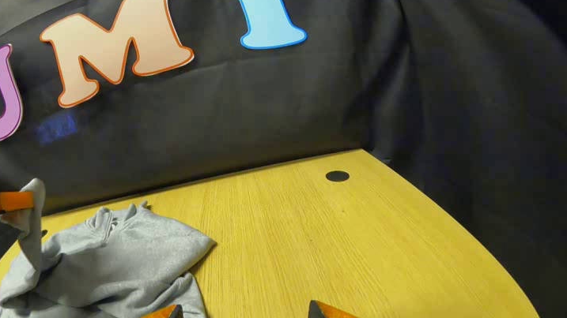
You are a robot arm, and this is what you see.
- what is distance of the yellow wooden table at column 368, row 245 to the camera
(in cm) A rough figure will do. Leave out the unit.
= 33
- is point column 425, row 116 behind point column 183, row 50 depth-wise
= yes
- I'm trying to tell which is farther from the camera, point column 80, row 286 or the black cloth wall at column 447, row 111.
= black cloth wall at column 447, row 111
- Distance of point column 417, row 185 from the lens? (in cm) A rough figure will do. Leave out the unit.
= 81
